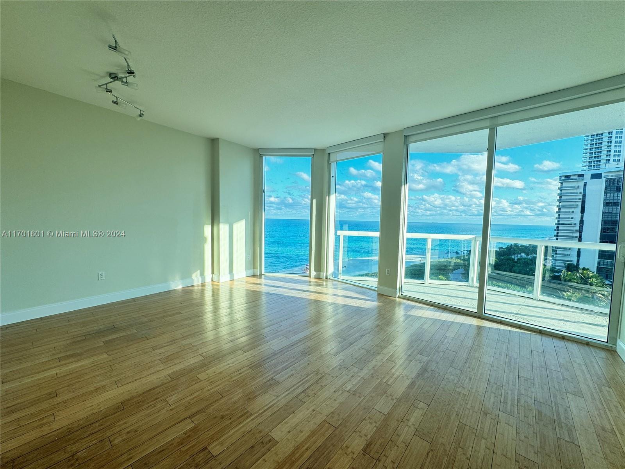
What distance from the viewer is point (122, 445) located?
1.46 metres

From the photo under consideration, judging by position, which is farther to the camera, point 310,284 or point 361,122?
point 310,284

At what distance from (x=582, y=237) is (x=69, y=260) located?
6.40 meters

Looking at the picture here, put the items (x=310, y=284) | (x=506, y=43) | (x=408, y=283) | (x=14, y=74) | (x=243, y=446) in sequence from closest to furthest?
(x=243, y=446), (x=506, y=43), (x=14, y=74), (x=408, y=283), (x=310, y=284)

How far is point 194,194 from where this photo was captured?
4.84 m

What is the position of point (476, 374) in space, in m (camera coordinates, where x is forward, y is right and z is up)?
(2.23, 1.46, -1.24)

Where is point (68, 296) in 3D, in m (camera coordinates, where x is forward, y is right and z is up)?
(3.40, -3.31, -0.84)

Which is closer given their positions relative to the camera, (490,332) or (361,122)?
(490,332)

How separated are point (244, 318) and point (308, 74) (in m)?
3.00

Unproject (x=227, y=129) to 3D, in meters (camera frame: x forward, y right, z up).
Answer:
(4.42, -1.49, 1.84)

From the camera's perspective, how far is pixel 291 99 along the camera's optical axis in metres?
3.14

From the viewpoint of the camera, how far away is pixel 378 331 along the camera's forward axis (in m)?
3.04

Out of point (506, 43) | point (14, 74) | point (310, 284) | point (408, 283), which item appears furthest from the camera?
point (310, 284)

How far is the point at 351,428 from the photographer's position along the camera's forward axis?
5.31 ft

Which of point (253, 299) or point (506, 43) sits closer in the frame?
point (506, 43)

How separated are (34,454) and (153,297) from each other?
115 inches

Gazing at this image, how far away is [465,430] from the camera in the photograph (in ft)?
5.32

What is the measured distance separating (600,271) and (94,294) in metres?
6.45

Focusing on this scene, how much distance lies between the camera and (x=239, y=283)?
5.10 meters

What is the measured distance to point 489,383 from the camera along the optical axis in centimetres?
210

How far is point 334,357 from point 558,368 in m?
2.08

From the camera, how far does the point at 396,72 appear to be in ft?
8.11

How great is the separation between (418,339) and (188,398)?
2.37 m
